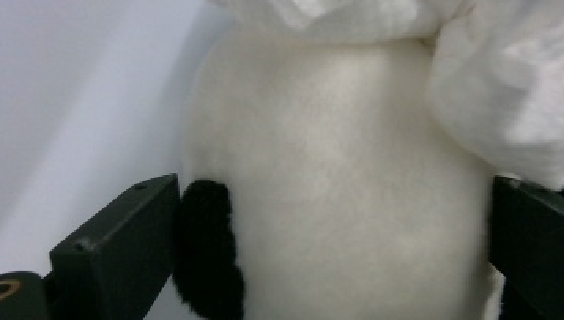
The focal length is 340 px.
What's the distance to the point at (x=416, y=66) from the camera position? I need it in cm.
Depth: 8.8 centimetres.
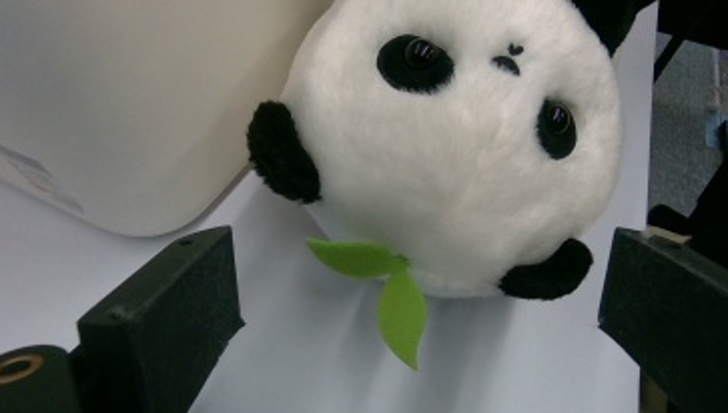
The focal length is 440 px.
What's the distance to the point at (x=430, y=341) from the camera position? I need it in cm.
Depth: 18.9 centimetres.
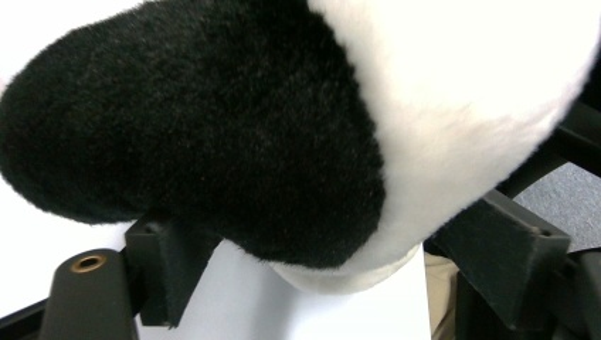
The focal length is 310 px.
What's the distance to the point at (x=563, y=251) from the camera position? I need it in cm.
Depth: 6.9 centimetres.
